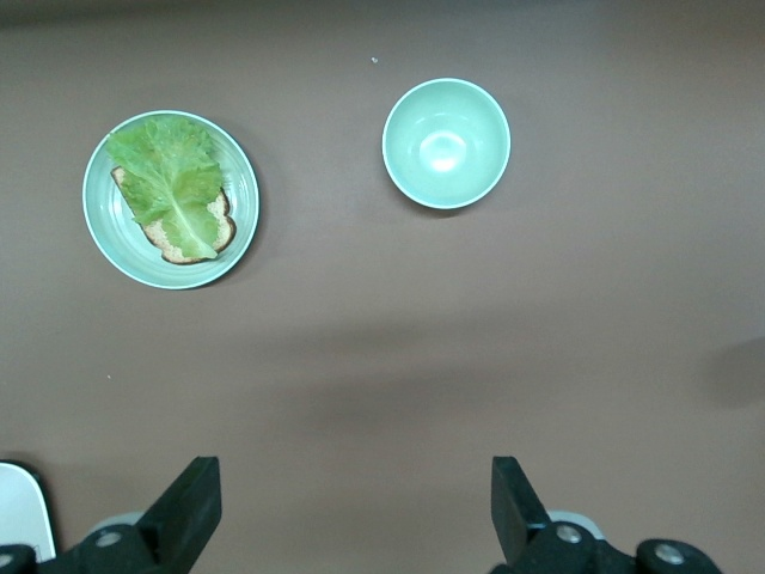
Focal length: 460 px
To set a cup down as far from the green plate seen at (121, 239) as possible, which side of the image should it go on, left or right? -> right
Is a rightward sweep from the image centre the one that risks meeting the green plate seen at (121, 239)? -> no
